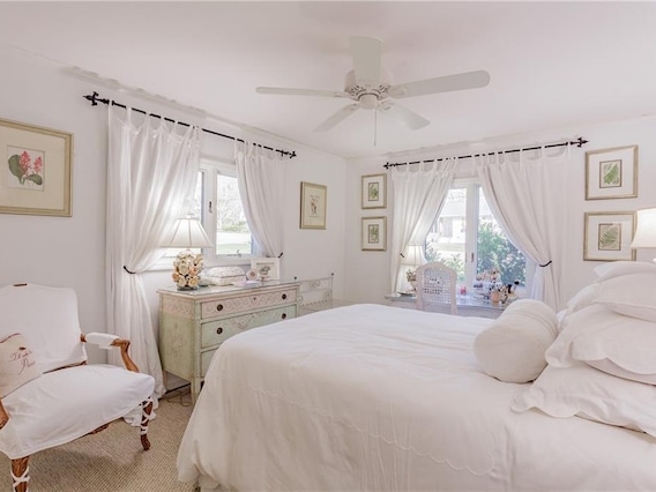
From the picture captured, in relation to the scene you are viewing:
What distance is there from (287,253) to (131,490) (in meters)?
2.68

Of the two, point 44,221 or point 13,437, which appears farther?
point 44,221

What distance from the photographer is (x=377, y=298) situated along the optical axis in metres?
4.81

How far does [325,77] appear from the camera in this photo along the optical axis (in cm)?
249

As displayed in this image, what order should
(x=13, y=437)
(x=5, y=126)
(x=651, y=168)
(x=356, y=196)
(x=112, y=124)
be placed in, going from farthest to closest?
(x=356, y=196) > (x=651, y=168) > (x=112, y=124) > (x=5, y=126) > (x=13, y=437)

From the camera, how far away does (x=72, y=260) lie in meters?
2.54

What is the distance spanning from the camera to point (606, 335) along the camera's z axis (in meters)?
1.15

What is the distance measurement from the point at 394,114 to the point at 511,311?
56.5 inches

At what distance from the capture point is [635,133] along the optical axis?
3251 millimetres

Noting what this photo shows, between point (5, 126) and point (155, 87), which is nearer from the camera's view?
point (5, 126)

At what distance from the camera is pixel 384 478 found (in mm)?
1273

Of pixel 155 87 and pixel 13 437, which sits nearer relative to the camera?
pixel 13 437

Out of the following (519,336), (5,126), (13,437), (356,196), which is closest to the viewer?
(519,336)

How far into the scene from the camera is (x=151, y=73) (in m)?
2.50

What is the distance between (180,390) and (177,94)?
2.56 metres

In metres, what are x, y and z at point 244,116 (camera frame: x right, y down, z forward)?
(-0.80, -1.24, 3.34)

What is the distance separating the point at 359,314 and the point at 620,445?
164cm

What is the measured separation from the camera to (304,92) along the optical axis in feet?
6.65

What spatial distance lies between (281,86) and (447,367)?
2.26 meters

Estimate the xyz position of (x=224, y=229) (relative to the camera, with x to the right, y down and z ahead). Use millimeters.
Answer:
(-1068, -174, 3619)

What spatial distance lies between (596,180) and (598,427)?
3.23 meters

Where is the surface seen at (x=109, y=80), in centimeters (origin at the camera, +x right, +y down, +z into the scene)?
(-164, -124, 262)

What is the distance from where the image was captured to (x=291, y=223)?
428cm
